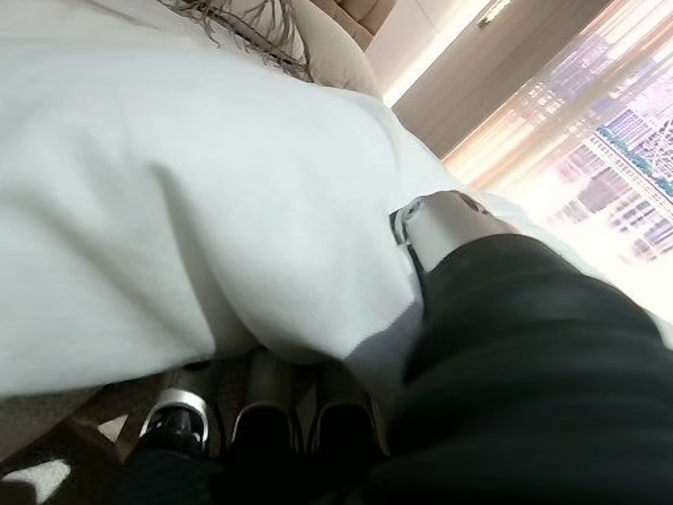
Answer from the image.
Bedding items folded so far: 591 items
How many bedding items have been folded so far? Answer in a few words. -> 591 items
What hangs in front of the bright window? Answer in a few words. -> A sheer curtain
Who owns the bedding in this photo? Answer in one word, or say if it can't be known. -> Unknown
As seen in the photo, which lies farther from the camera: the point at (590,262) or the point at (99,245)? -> point at (590,262)
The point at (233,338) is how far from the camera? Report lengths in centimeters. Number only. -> 9
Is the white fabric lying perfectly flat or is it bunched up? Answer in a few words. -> Bunched up, with folds
